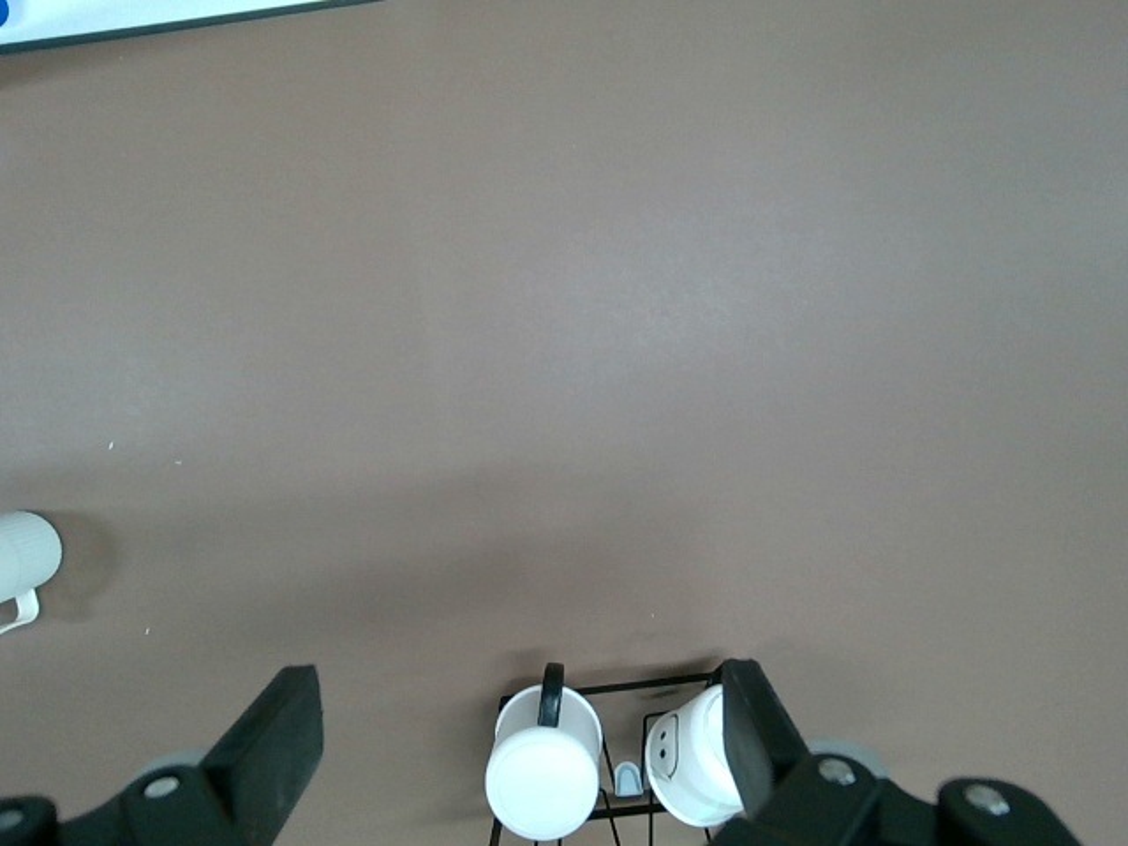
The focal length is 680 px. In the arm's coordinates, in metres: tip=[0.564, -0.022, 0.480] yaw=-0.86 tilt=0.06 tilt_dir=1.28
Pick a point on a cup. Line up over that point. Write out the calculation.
Cup: at (541, 771)
Where the gripper would land: (570, 456)
Gap right in the image ≈ -0.020 m
Gap up in the image ≈ -0.229 m
Image right, in the arm's axes = (cos(yaw), sin(yaw)) = (cos(-0.86), sin(-0.86)) = (0.652, -0.758)
Image up, in the arm's axes = (-sin(yaw), cos(yaw)) = (0.758, 0.652)
Move = gap right × image right + gap up × image up = -0.020 × (0.652, -0.758) + (-0.229) × (0.758, 0.652) = (-0.187, -0.134) m
Goal = tip + move = (0.564, -0.022) + (-0.187, -0.134) = (0.377, -0.156) m
Distance to move = √((-0.187)² + (-0.134)²) = 0.230 m
Lined up to begin with (within 0.02 m)? 0.230 ≥ 0.02, so no
